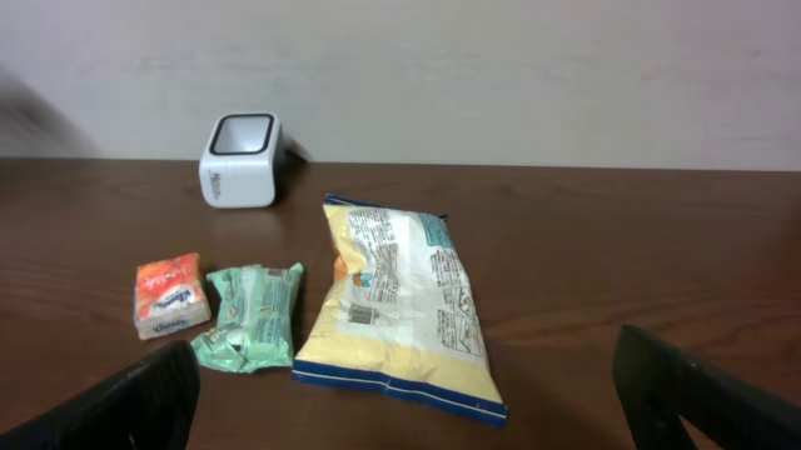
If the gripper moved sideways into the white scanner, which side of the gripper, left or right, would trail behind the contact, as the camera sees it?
right
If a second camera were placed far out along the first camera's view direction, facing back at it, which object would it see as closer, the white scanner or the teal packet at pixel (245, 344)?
the white scanner
